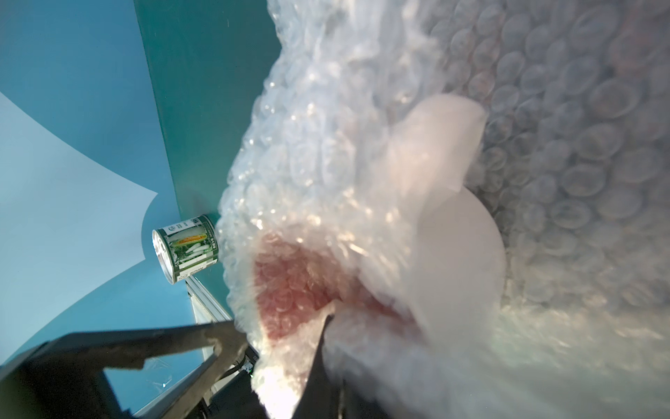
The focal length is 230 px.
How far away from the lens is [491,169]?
4.14 inches

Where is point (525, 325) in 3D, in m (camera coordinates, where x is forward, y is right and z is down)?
(0.108, 0.088, 0.054)

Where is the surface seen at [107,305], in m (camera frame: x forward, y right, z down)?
(0.489, -0.473, 0.205)

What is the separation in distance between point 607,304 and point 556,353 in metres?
0.029

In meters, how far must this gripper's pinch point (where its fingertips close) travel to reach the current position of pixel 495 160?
0.097

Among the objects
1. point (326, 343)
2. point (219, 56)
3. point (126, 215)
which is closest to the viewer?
point (326, 343)

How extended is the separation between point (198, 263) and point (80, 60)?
0.368 metres

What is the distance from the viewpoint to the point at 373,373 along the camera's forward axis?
2.52 inches

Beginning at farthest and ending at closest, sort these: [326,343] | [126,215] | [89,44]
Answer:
[126,215] > [89,44] > [326,343]

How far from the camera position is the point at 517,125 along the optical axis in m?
0.095

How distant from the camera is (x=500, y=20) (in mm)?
90

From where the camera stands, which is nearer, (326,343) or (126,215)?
(326,343)

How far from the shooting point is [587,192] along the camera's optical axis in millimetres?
86

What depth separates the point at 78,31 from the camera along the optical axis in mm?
371

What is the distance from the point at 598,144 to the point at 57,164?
2.087 ft

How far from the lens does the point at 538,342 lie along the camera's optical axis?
0.346ft

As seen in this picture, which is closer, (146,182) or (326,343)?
(326,343)

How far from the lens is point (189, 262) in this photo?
335 mm

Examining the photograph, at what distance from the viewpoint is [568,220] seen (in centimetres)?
9.1

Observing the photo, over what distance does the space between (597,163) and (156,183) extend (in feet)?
2.014

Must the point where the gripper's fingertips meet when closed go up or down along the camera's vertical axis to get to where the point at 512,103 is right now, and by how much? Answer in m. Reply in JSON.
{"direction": "up", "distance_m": 0.087}

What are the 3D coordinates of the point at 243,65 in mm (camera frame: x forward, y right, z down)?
(210, -81, -112)

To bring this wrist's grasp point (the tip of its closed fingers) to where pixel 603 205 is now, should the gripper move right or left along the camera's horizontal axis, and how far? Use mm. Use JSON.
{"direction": "right", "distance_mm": 96}

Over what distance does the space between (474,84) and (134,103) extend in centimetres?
55.4

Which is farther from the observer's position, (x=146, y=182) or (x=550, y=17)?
(x=146, y=182)

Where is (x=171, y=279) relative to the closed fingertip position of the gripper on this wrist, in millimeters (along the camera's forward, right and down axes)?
(237, -232, 54)

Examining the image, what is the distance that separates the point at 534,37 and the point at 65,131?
23.73 inches
